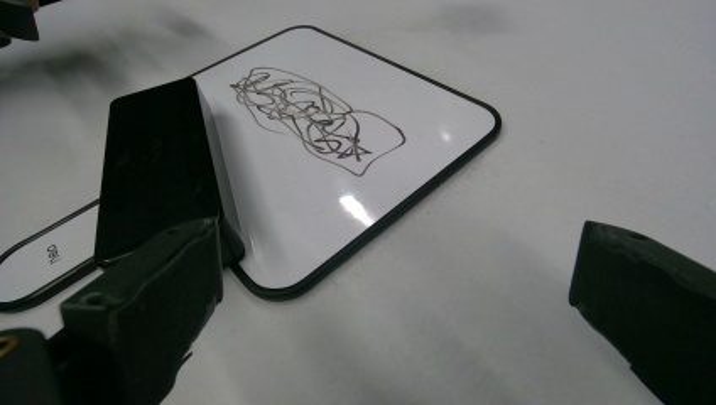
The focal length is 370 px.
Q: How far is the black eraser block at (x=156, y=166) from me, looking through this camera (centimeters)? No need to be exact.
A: It's 17 cm away.
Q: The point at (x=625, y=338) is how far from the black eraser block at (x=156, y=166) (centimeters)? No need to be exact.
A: They're about 18 cm apart.
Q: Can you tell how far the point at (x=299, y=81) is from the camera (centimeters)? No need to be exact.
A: 25 cm or so.
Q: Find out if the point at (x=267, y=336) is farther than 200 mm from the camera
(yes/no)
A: no
